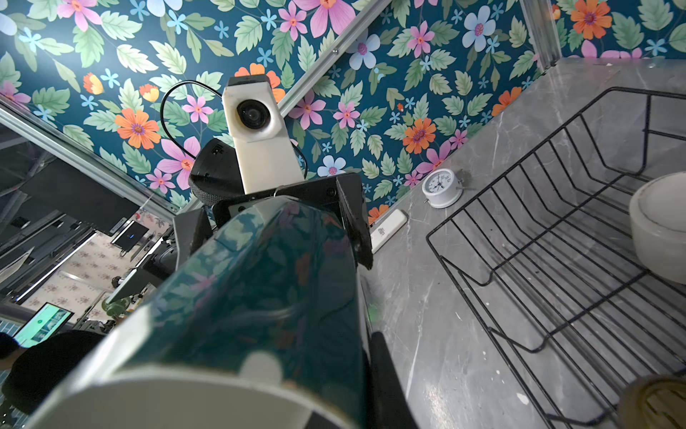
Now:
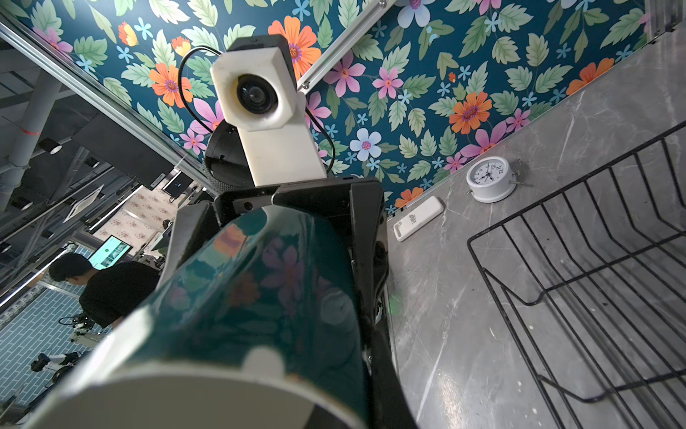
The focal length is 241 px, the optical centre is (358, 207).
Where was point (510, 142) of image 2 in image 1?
[454, 157]
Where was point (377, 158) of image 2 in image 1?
hidden
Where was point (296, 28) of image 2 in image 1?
[260, 73]
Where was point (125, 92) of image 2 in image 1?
[87, 138]
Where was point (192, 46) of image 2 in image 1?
[161, 92]
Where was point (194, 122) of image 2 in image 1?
[162, 162]
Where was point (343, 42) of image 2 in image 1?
[304, 82]
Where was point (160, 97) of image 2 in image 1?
[125, 140]
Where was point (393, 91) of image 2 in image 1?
[352, 121]
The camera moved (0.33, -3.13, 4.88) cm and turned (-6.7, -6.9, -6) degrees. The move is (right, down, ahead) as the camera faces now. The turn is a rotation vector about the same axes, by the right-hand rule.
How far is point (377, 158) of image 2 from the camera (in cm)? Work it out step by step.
Same point in image 1: hidden, so can't triangulate
Depth ~ 67.5 cm
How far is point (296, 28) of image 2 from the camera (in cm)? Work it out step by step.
Same point in image 1: (260, 73)
Lens distortion: small, but non-square pixels can throw off triangulation
Depth ~ 50.2 cm
